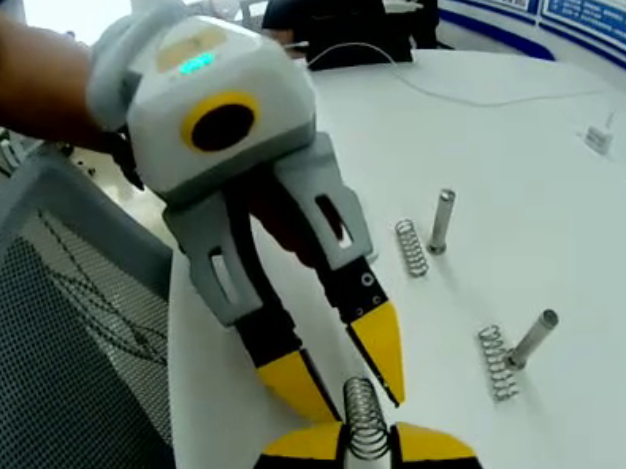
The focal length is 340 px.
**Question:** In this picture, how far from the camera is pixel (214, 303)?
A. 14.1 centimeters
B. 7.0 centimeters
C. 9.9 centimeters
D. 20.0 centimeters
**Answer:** A

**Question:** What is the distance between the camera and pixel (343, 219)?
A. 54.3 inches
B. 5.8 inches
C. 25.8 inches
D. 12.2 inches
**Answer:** B

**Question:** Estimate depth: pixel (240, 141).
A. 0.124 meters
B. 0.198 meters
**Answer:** A

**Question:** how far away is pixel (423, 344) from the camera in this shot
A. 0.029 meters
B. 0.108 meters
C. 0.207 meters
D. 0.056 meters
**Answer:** C

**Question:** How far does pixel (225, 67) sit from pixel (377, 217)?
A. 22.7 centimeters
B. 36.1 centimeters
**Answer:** A

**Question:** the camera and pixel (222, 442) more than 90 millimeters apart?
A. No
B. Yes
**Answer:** B

